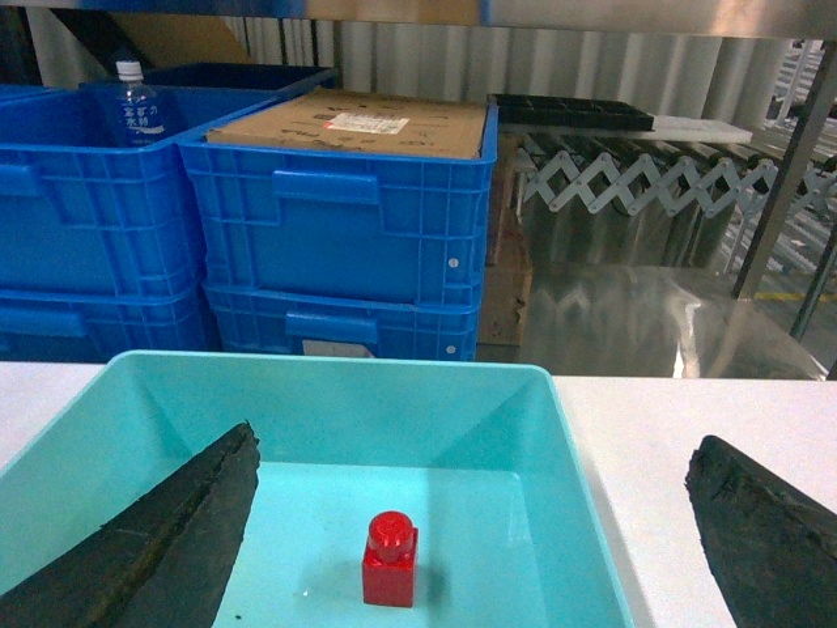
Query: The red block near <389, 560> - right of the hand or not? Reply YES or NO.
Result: NO.
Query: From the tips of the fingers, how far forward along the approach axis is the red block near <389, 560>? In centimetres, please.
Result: 11.9 cm.
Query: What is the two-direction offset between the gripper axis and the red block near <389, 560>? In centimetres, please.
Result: 3.3 cm left, then 20.1 cm down.
